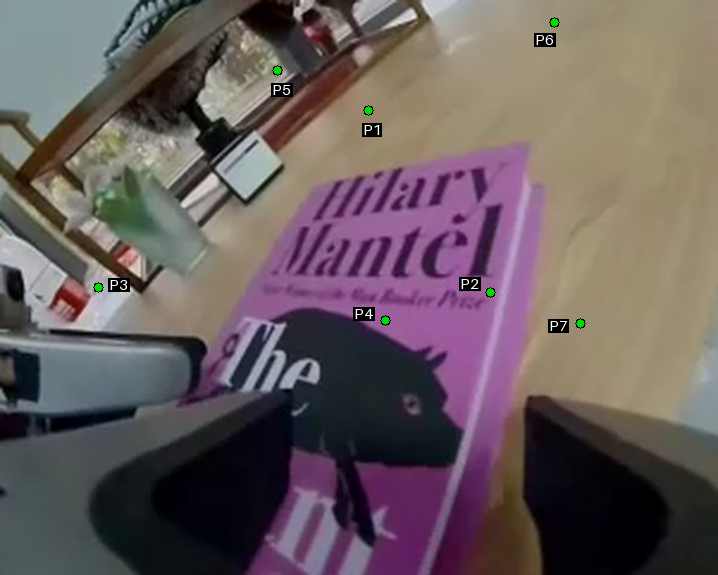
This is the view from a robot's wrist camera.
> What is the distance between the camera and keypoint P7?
125 millimetres
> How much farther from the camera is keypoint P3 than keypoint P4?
700 millimetres
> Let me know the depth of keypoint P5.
1000 millimetres
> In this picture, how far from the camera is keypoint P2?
126 millimetres
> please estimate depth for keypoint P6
274 millimetres
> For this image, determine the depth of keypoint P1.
386 millimetres
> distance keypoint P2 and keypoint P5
1150 millimetres
